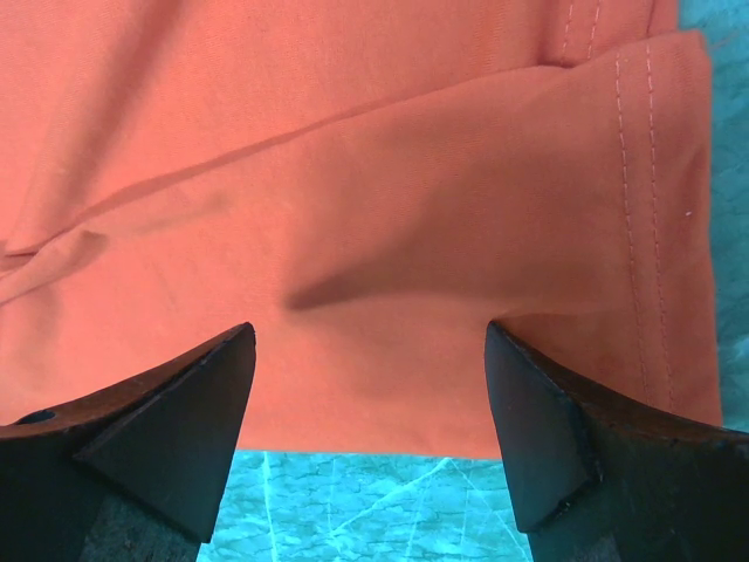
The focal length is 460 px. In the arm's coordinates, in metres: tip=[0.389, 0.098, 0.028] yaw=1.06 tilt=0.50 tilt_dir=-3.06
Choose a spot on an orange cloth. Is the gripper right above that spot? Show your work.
Orange cloth: pixel (363, 178)
Where the gripper would land: (380, 314)
Error right in the image ≈ -0.005 m
Error up in the image ≈ 0.048 m
Image right, in the arm's axes = (cos(yaw), sin(yaw)) = (cos(1.06), sin(1.06)) = (0.489, 0.872)
Image up, in the arm's axes = (-sin(yaw), cos(yaw)) = (-0.872, 0.489)
Move = error right × image right + error up × image up = -0.005 × (0.489, 0.872) + 0.048 × (-0.872, 0.489) = (-0.044, 0.019) m
Target = tip + move = (0.389, 0.098) + (-0.044, 0.019) = (0.345, 0.117) m
Distance to move = √((-0.044)² + 0.019²) = 0.048 m
Lined up (within 0.02 m)? 0.048 ≥ 0.02, so no
